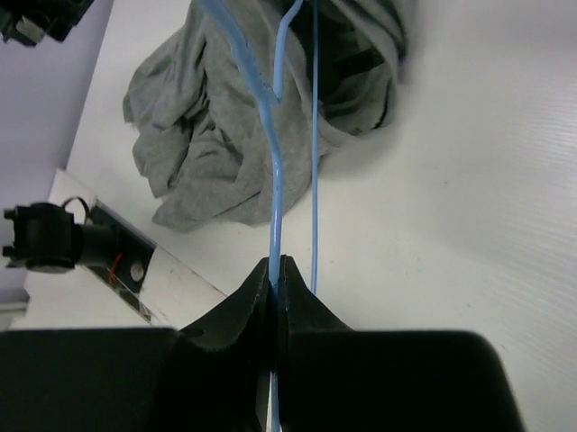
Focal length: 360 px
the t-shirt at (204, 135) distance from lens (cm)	42.5
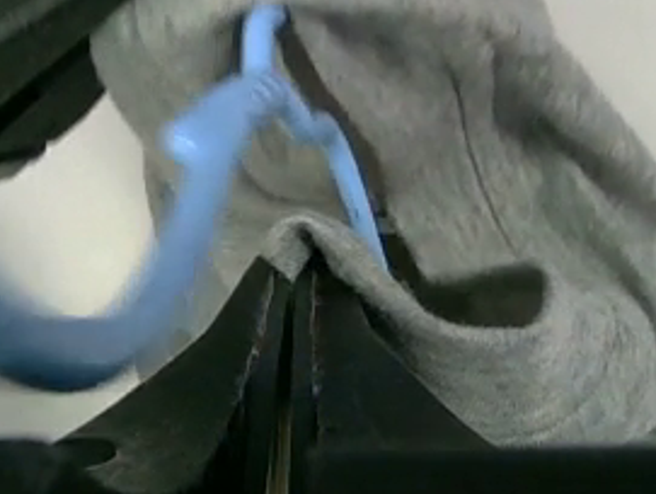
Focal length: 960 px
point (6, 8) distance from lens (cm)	12.6
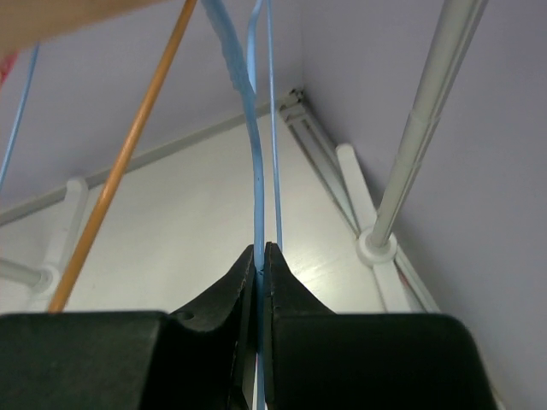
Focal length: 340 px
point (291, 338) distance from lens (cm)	3.2
